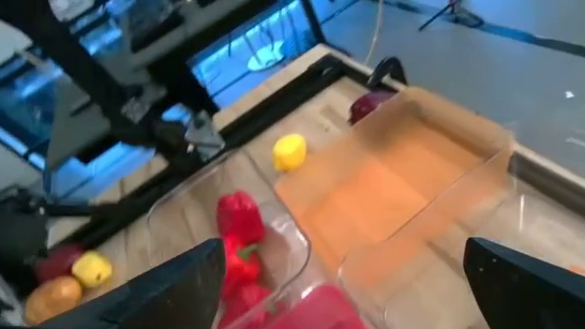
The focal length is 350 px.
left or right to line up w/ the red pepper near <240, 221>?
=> Left.
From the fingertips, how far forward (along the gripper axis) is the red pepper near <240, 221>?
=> 13.0 in.
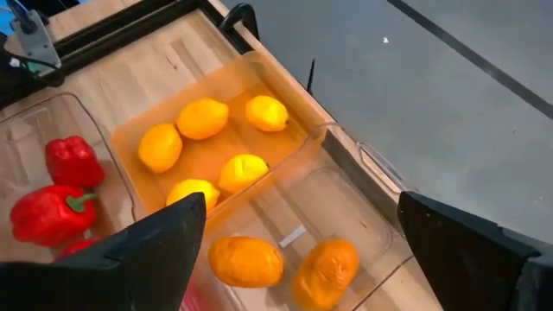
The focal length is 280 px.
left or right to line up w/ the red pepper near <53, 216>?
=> Left.
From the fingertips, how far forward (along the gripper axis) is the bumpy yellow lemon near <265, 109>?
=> 12.5 in.
